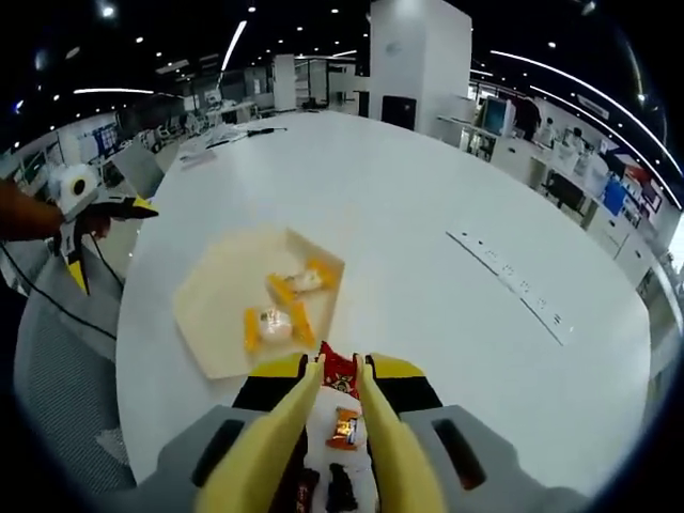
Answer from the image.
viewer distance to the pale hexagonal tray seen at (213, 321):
23.6 centimetres
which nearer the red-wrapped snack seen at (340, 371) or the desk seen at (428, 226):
The red-wrapped snack
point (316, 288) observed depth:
27.0 centimetres
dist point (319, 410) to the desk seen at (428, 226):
34.0 centimetres
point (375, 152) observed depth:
69.2 centimetres
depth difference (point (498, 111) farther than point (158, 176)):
25.8 centimetres
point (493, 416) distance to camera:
15.0 centimetres
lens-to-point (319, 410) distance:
17.4 centimetres
